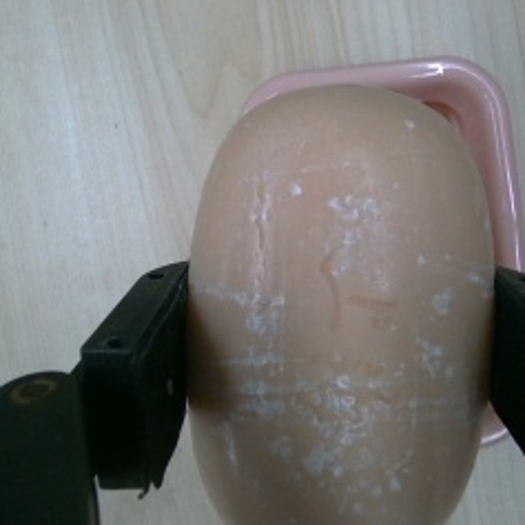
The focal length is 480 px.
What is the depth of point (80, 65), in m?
0.180
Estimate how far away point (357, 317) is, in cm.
7.2
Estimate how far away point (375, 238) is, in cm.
7.2
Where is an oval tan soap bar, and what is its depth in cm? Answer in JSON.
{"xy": [340, 293], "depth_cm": 7.2}
